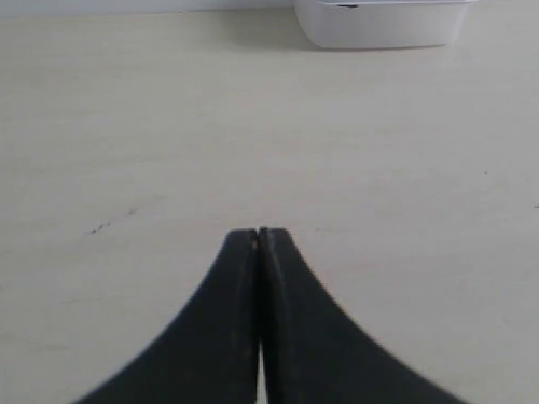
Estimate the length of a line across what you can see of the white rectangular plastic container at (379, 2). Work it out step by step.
Actual size ≈ 19.0 cm
Edges: (295, 3), (472, 3)
Size in the image = 472 − 295 = 177 px
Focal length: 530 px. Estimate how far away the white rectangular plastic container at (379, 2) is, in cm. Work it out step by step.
Distance = focal length × actual size / size in the image = 530 × 19.0 / 177 = 56.9 cm
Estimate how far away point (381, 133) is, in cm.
46.3
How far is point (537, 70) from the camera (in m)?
0.57
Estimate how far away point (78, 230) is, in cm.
35.7
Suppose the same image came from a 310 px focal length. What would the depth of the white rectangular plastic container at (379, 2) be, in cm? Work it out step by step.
Distance = focal length × actual size / size in the image = 310 × 19.0 / 177 = 33.3 cm
